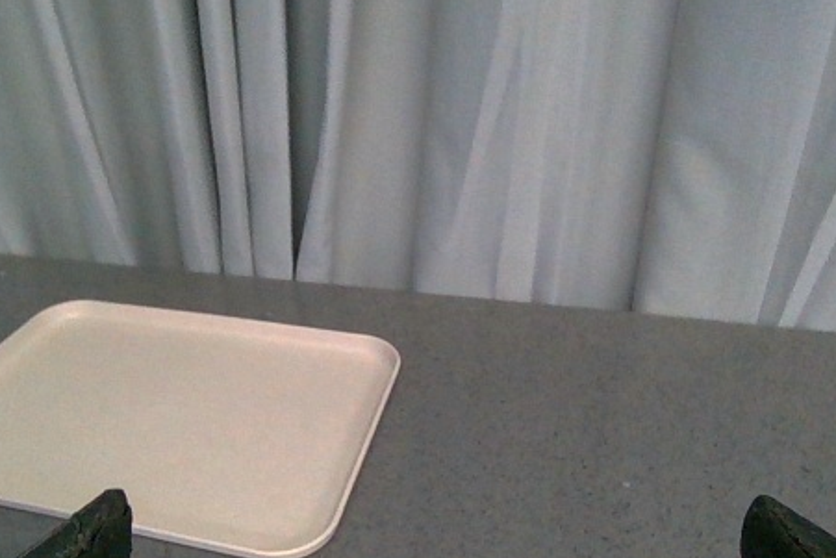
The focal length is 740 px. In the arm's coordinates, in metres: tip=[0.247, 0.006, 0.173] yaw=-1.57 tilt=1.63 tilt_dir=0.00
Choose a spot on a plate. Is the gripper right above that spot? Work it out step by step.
Plate: at (154, 427)
Spot straight below the gripper: below the image
Gap right in the image ≈ -0.162 m
Gap up in the image ≈ 0.342 m
Image right, in the arm's axes = (cos(yaw), sin(yaw)) = (cos(-1.57), sin(-1.57)) = (0.001, -1.000)
Image up, in the arm's axes = (-sin(yaw), cos(yaw)) = (1.000, 0.001)
Move = gap right × image right + gap up × image up = -0.162 × (0.001, -1.000) + 0.342 × (1.000, 0.001) = (0.342, 0.162) m
New position = tip + move = (0.247, 0.006) + (0.342, 0.162) = (0.589, 0.168) m
Length of the move = √(0.342² + 0.162²) = 0.378 m
Lined up (within 0.02 m)? 0.378 ≥ 0.02, so no
